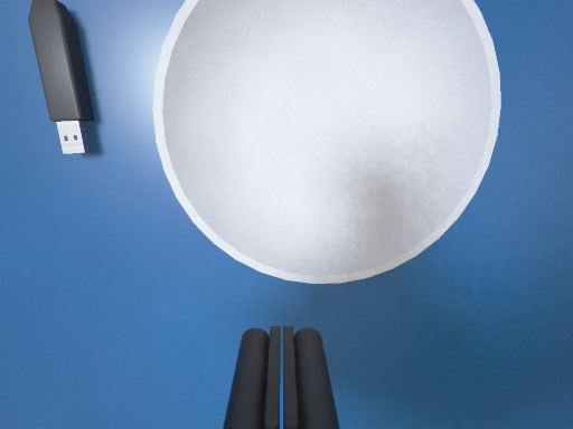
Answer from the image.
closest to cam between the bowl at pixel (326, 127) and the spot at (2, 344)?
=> Looks like the bowl at pixel (326, 127).
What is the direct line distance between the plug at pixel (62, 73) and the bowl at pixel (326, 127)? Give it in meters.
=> Looks like 0.096 meters.
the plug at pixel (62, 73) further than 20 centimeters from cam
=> No
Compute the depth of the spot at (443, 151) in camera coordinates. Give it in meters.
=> Roughly 0.116 meters from the viewpoint.
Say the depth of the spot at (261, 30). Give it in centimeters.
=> The spot at (261, 30) sits about 11.1 centimeters away.
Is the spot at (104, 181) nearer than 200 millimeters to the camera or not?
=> Yes
